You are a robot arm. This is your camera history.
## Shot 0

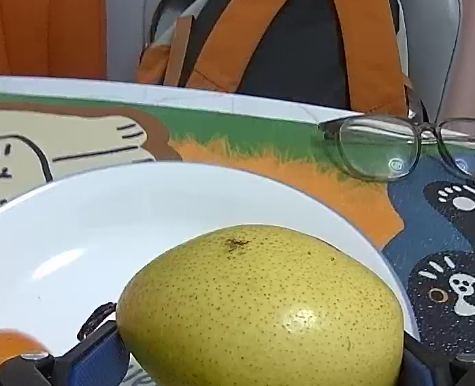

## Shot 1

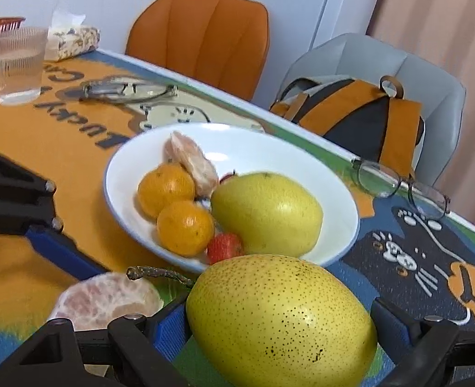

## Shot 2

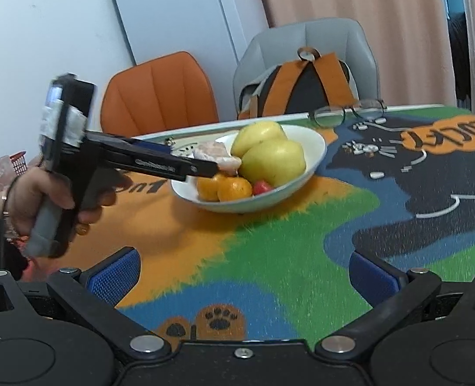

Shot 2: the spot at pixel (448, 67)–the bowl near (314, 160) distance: 1409 millimeters.
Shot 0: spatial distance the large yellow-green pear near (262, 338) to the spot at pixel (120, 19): 1008 millimeters.
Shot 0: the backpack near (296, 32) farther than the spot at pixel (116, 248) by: 363 millimeters.
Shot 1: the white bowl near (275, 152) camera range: 346 millimeters.
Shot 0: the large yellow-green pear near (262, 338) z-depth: 101 millimeters.
